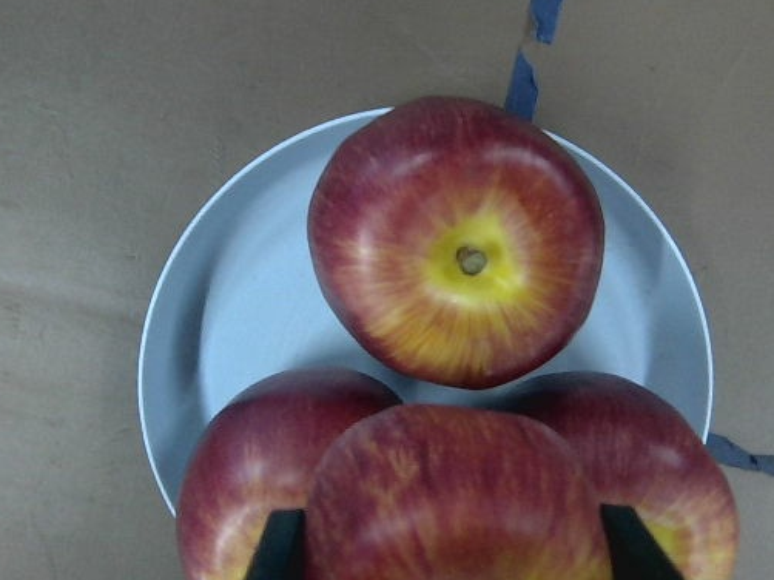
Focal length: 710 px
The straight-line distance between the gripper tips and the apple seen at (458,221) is 3 inches.
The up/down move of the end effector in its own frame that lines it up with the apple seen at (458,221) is 3 inches up.
